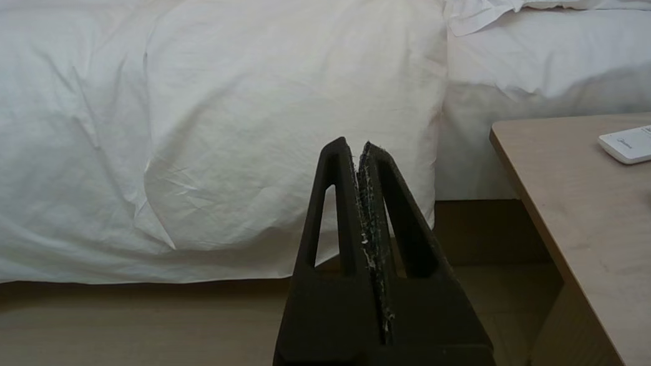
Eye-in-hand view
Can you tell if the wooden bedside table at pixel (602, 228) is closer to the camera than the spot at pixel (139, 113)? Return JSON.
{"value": true}
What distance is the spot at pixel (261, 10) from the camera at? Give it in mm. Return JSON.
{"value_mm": 535}
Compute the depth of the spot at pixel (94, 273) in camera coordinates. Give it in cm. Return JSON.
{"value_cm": 72.6}
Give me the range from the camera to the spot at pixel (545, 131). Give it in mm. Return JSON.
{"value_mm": 526}
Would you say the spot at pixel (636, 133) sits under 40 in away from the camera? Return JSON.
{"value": true}
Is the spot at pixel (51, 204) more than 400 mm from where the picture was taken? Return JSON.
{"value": true}
